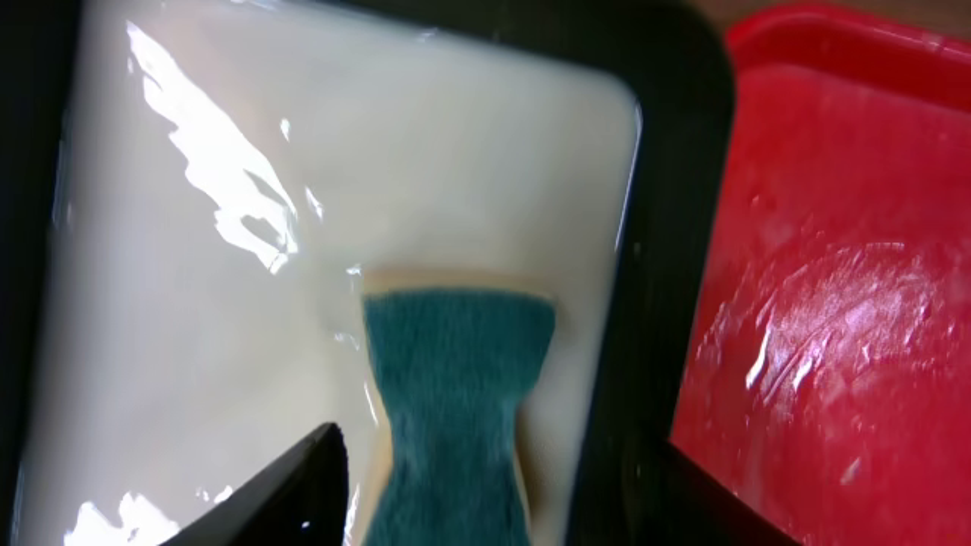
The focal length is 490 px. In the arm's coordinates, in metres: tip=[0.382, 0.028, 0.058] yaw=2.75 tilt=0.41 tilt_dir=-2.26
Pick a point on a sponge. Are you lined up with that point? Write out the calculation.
Sponge: pixel (460, 334)
Going straight down, the gripper lands at: (464, 389)
Gap right in the picture ≈ -0.002 m
Gap up in the picture ≈ 0.015 m
Picture right, in the arm's axes = (cos(yaw), sin(yaw)) = (cos(2.75), sin(2.75)) = (-0.924, 0.382)
Picture up, in the arm's axes = (-sin(yaw), cos(yaw)) = (-0.382, -0.924)
Move = gap right · picture right + gap up · picture up = -0.002 · (-0.924, 0.382) + 0.015 · (-0.382, -0.924) = (-0.004, -0.015) m
Goal = tip + move = (0.382, 0.028) + (-0.004, -0.015) = (0.378, 0.013) m
Distance to move = √((-0.004)² + (-0.015)²) = 0.016 m
Lined up (within 0.02 m)? 0.016 < 0.02, so yes
